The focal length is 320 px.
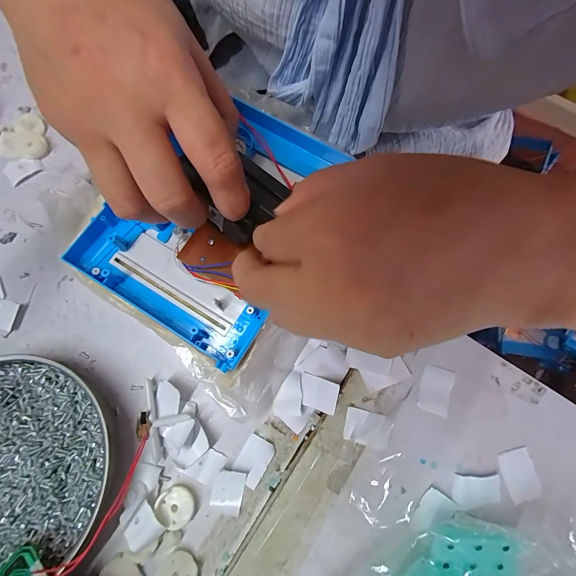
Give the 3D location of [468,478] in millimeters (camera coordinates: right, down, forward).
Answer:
(111, 117, 197)

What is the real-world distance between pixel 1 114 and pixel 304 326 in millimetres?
342

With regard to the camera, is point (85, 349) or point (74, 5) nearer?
point (74, 5)

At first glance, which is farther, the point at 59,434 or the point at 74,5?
the point at 59,434

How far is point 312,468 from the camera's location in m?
0.200

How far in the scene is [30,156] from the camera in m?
0.268

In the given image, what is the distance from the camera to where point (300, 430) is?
21.7cm

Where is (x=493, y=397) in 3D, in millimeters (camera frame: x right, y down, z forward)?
(138, 73, 215)

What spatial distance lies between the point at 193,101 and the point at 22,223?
8.46 inches

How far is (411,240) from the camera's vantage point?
106 millimetres

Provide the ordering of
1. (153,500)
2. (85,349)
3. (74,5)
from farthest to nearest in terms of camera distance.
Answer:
(85,349) → (153,500) → (74,5)

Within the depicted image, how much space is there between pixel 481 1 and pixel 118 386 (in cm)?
29.6

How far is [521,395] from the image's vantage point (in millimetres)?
214

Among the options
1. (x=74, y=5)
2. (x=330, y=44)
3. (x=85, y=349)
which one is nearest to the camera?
(x=74, y=5)

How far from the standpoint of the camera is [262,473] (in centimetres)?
21.0

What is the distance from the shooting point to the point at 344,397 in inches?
8.27

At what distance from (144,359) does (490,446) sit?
0.241 m

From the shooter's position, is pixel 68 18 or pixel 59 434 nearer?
pixel 68 18

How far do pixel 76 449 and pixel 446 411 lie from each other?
24.1cm

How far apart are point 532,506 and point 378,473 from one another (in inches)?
3.77

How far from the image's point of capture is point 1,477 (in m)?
0.200

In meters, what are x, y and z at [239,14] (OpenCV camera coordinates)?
(-0.031, -0.176, 0.206)

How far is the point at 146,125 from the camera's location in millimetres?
132
